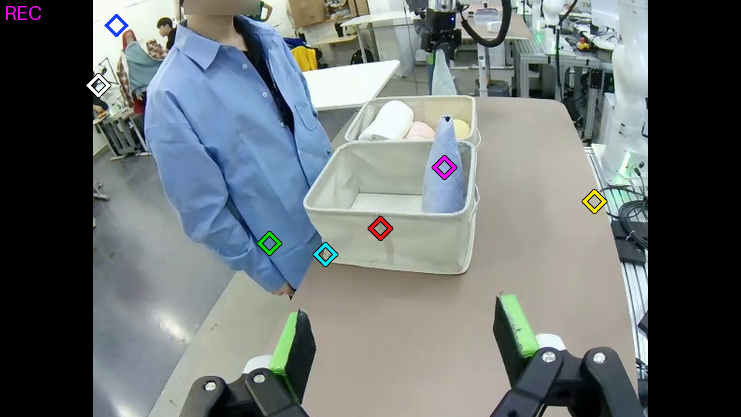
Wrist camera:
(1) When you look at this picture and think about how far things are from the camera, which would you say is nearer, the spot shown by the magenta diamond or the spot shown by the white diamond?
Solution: spot shown by the magenta diamond
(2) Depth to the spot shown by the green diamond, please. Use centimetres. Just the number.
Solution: 65
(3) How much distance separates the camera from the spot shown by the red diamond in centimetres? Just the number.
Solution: 54
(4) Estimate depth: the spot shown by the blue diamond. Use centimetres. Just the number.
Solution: 334
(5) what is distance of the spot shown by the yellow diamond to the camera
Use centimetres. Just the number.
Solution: 63
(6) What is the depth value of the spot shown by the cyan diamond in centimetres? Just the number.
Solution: 64
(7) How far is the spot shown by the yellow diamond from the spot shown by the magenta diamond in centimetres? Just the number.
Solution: 37
